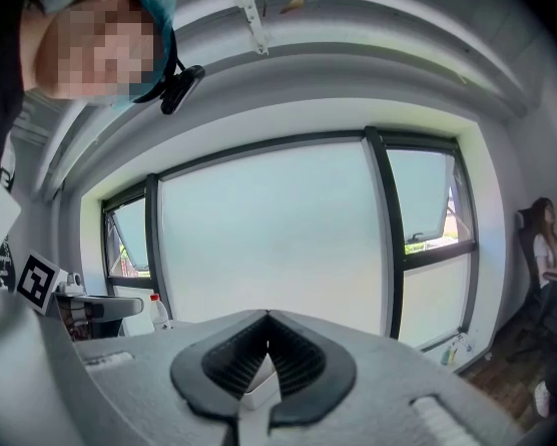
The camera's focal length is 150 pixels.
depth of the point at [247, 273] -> 36.7 inches
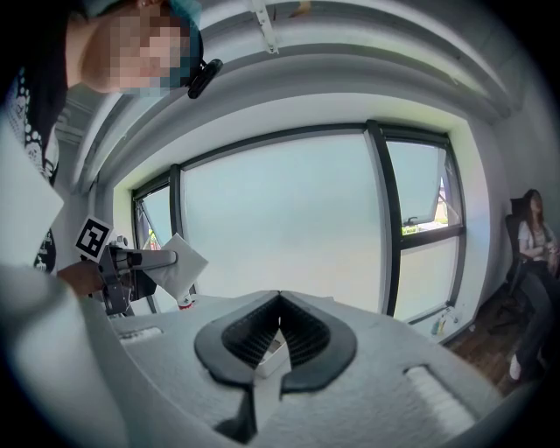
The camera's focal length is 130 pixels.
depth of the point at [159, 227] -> 45.4 inches
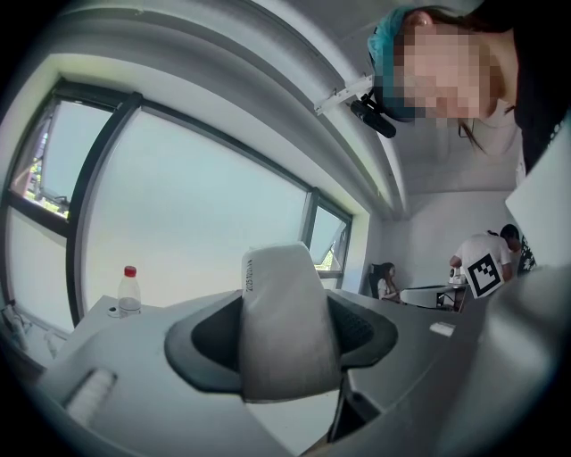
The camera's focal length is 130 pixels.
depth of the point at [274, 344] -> 2.8 inches
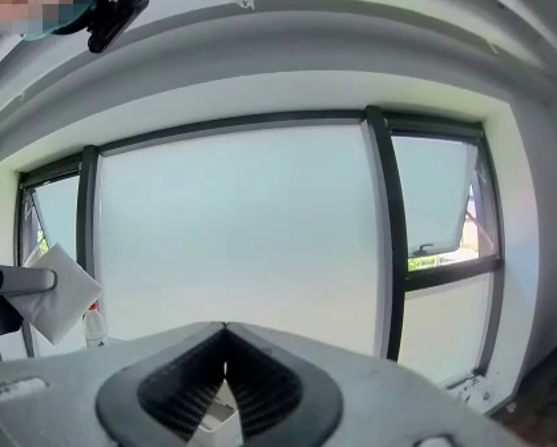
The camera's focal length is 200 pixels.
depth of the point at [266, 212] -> 39.0 inches
